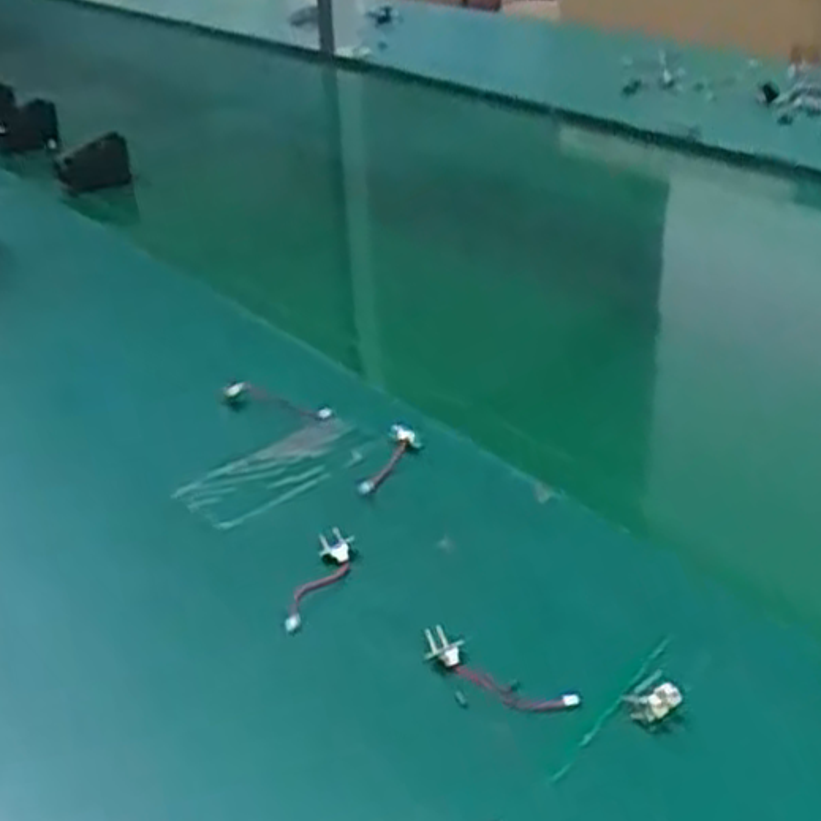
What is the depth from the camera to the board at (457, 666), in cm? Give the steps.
Edge pixels: (424, 633), (577, 708)
Real size across the line of sight ~ 6.3 cm
Size in pixels = sqrt((577 - 424)**2 + (708 - 633)**2) = 170 px
Focal length ~ 1160 px
Distance = focal length * real size / size in pixels = 1160 * 6.3 / 170 = 43.0 cm
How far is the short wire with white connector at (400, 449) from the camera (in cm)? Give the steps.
Edge pixels: (409, 428), (368, 496)
Real size across the line of sight ~ 3.8 cm
Size in pixels = sqrt((409 - 368)**2 + (496 - 428)**2) = 79 px
Distance = focal length * real size / size in pixels = 1160 * 3.8 / 79 = 55.8 cm
